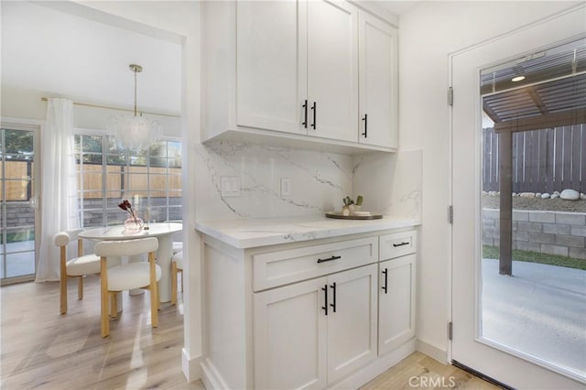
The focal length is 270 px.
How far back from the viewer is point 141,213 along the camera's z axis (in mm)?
4332

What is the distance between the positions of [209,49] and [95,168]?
3436 millimetres

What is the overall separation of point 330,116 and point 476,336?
1.62 meters

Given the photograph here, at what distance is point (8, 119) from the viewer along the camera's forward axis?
333 cm

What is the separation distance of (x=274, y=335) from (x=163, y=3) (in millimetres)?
1861

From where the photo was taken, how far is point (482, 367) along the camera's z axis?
161 centimetres

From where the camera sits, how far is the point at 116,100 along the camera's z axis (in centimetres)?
377

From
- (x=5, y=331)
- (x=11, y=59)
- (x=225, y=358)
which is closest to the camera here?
(x=225, y=358)

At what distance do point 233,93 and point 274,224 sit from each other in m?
0.73

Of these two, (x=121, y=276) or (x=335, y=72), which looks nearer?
(x=335, y=72)

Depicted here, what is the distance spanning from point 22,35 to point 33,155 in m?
1.93

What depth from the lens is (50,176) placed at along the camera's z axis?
3.48m

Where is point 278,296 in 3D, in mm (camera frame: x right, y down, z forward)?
(-64, 458, 1205)

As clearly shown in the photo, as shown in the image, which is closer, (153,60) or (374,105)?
(374,105)

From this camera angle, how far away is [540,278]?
4.84 feet

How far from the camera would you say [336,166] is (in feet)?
7.34

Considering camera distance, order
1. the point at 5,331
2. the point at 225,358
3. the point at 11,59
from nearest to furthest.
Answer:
the point at 225,358 < the point at 5,331 < the point at 11,59

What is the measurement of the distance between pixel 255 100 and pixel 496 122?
56.6 inches

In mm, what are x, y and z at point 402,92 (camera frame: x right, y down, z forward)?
(829, -781, 2018)

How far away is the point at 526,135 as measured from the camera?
1512 millimetres

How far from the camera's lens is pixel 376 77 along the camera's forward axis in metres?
1.89

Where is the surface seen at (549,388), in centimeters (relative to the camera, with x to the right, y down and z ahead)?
(133, 100, 138)

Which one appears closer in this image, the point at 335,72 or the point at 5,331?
the point at 335,72
